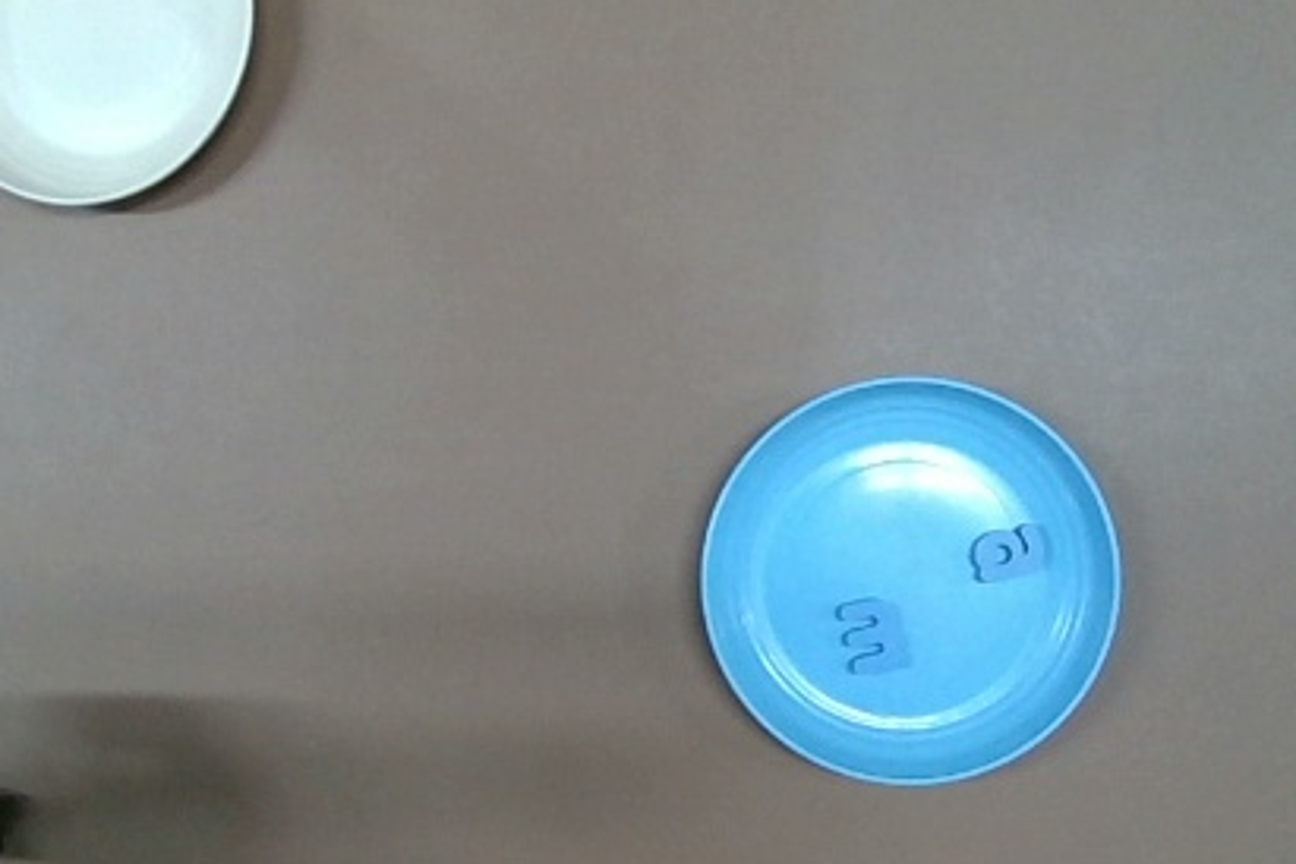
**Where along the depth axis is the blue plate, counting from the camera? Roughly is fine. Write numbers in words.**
Sixty centimetres.

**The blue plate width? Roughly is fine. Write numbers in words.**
Twenty centimetres.

